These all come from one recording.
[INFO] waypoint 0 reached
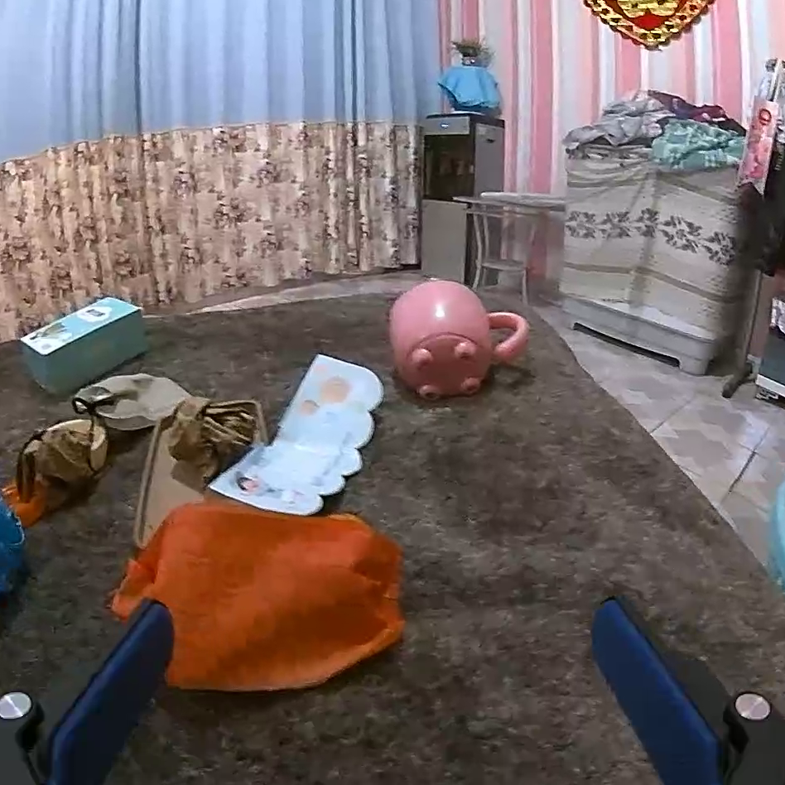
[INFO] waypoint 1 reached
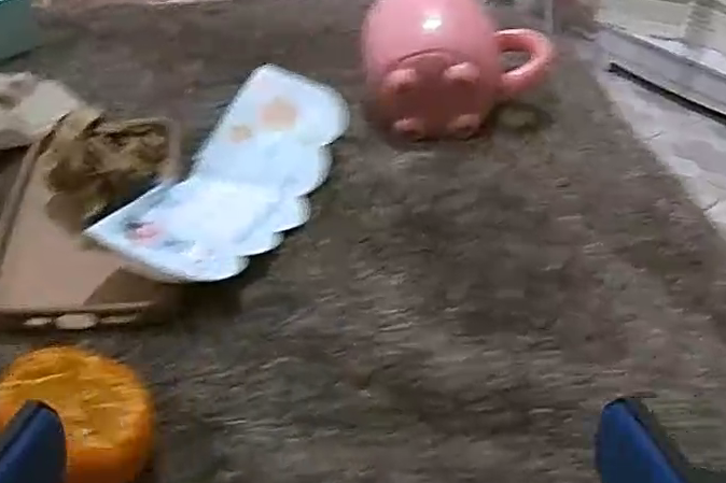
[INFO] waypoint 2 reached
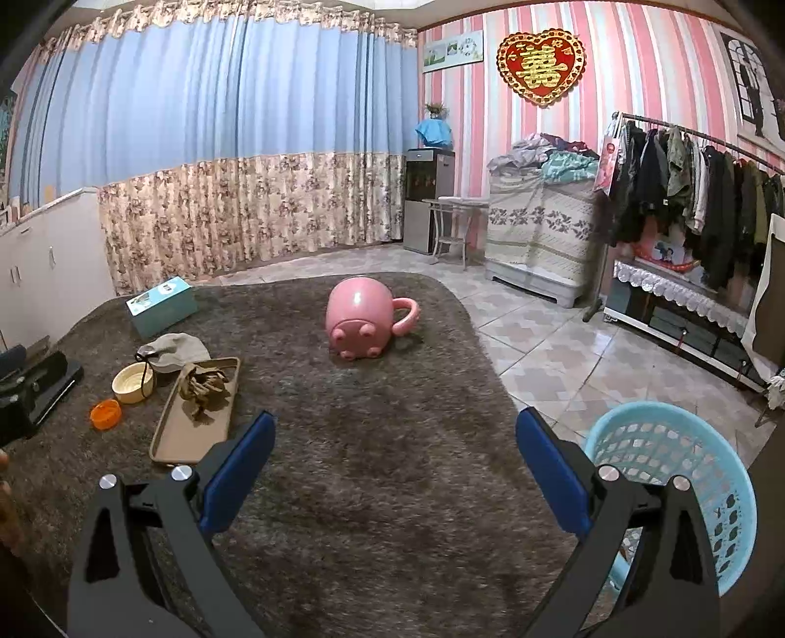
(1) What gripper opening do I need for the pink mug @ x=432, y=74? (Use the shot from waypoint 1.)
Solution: Probably around 9.0 cm.
